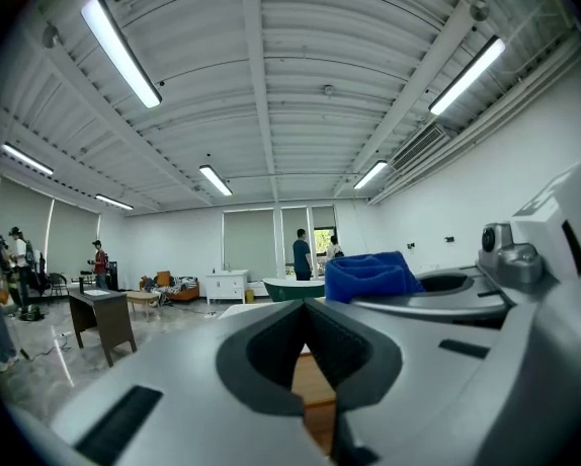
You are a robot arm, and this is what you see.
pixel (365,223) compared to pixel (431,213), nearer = Pixel (431,213).
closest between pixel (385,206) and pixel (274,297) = Pixel (274,297).
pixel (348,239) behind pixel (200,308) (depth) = 4 ft.
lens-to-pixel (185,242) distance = 13 ft.
